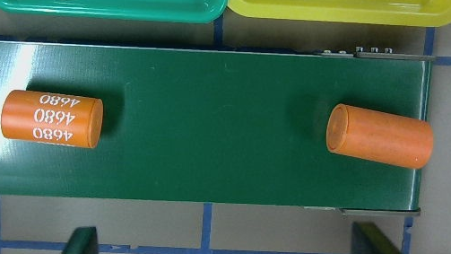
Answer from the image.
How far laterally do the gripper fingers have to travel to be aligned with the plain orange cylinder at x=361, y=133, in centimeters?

14 centimeters right

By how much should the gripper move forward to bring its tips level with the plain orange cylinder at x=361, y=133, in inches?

9 inches

